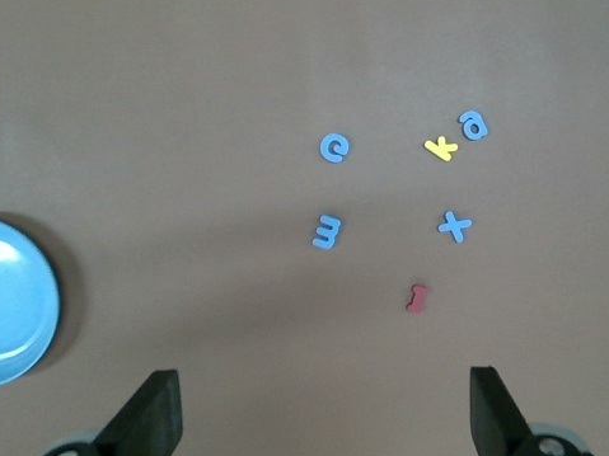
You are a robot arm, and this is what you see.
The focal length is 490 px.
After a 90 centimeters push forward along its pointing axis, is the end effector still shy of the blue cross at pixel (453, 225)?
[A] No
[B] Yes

A

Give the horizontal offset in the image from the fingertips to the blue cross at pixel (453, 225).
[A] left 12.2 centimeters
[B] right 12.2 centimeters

B

